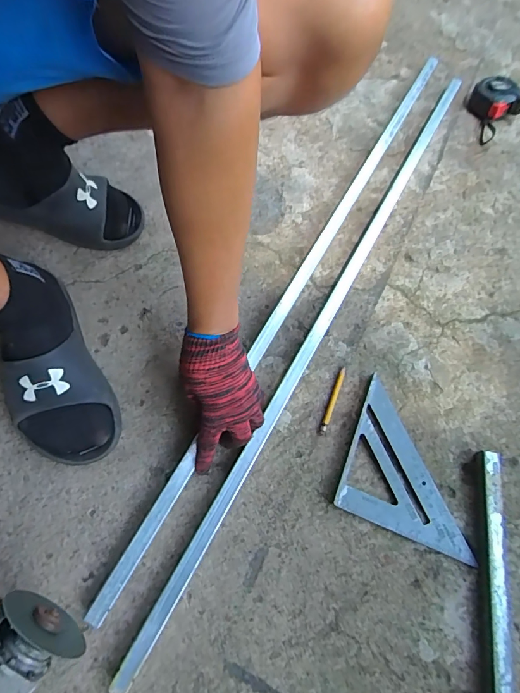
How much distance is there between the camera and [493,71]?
75.4 centimetres

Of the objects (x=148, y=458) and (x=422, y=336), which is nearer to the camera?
(x=148, y=458)

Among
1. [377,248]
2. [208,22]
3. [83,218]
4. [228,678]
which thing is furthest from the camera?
[377,248]

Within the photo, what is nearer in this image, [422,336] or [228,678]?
[228,678]

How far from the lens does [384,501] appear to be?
467 millimetres

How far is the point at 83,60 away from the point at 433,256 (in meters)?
0.52

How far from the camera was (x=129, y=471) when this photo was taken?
1.573ft

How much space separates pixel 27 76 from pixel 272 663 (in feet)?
2.10

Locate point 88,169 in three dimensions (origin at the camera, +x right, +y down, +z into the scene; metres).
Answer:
(-0.290, -0.299, 0.652)

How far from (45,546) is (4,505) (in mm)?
72

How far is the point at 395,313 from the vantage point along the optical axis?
1.880 ft

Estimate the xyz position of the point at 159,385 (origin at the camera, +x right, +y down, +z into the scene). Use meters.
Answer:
(-0.136, 0.053, 0.521)

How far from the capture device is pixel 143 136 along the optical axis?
674mm

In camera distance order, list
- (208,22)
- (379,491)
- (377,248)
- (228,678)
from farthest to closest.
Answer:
(377,248)
(379,491)
(228,678)
(208,22)

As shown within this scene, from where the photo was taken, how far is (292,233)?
2.041 ft

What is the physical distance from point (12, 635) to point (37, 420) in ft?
0.70

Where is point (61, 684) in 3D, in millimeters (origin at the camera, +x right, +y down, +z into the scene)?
(-205, 348, 397)

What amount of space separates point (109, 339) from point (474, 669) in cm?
58.0

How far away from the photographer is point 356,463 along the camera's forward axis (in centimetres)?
49.5

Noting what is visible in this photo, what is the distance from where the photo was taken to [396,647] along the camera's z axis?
0.42 m

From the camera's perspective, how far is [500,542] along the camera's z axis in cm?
43.7

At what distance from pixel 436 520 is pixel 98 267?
0.57 m
